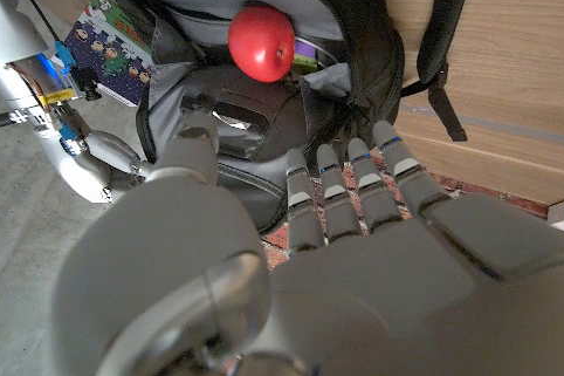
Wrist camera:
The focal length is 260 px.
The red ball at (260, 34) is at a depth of 11 inches.
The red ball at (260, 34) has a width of 3 inches.
